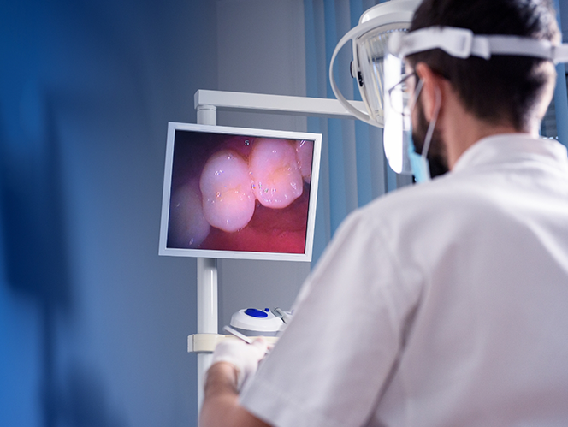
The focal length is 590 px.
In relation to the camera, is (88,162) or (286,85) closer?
(88,162)

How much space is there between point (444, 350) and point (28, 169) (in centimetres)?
131

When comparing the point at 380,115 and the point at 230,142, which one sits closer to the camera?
the point at 380,115

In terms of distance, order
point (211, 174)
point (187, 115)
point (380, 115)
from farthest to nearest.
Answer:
1. point (187, 115)
2. point (211, 174)
3. point (380, 115)

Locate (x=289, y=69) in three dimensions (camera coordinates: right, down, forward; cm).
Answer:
(3, -69, 284)

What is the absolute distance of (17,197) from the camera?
1494 millimetres

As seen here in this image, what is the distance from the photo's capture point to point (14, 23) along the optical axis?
1.54 m

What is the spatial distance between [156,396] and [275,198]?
90 cm

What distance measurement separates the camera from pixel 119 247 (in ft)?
6.33

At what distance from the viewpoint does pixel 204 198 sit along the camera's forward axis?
5.36 ft

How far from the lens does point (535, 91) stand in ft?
2.25

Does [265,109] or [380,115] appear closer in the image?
[380,115]

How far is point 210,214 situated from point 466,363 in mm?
1160

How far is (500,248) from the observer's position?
55 centimetres

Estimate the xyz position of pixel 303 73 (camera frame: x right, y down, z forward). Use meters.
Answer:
(0.09, -0.67, 2.80)

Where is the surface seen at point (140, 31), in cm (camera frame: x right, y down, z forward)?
(-53, -68, 218)

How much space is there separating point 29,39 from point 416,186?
1.36 m

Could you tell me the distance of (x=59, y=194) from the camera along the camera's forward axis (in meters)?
1.65

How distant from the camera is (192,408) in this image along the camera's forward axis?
7.88ft

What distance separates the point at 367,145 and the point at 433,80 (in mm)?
1940

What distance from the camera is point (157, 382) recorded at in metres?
2.11

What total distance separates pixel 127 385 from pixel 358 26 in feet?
4.50

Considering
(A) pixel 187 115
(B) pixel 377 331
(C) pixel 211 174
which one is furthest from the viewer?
(A) pixel 187 115
